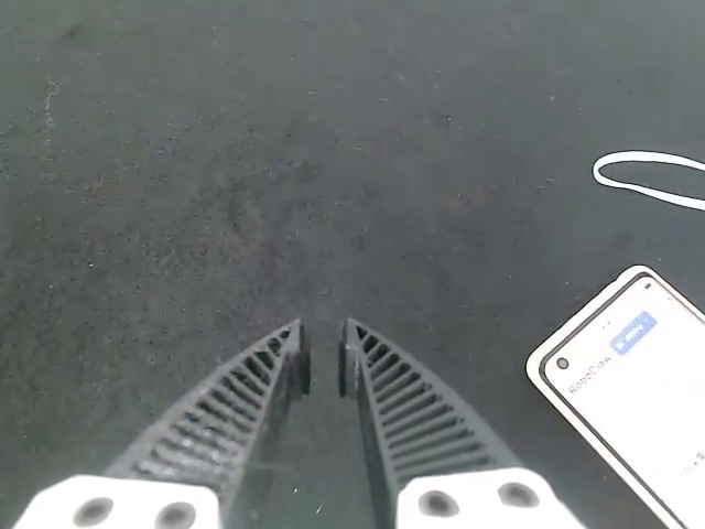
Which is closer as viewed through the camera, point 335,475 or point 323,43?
point 335,475

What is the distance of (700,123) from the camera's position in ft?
0.842

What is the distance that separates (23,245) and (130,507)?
0.721 ft

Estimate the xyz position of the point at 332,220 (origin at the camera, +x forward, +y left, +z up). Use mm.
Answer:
(246, 7, 19)

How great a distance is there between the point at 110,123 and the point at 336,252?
14.5 cm

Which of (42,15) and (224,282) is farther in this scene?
(42,15)

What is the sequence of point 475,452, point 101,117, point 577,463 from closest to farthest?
point 475,452
point 577,463
point 101,117

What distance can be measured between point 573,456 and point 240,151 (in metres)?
0.209

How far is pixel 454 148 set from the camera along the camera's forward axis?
0.258 metres

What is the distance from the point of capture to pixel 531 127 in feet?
0.854

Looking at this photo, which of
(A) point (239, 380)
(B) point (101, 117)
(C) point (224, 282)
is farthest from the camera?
(B) point (101, 117)

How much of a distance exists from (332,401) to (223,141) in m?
0.146

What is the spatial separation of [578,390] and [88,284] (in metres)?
0.227

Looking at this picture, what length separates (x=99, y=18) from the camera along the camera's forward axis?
29.9cm

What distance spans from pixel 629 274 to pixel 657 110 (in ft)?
0.314

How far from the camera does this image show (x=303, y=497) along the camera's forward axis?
0.655 feet

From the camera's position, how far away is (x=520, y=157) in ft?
0.834

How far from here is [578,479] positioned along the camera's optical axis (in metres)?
0.199

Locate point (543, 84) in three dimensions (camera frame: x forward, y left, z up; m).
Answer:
(0.270, -0.106, 0.094)

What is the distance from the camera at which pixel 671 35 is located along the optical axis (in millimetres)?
278

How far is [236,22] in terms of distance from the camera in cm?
29.3

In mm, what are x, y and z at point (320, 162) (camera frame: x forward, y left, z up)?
(258, 13, 50)

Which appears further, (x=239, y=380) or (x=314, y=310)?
(x=314, y=310)
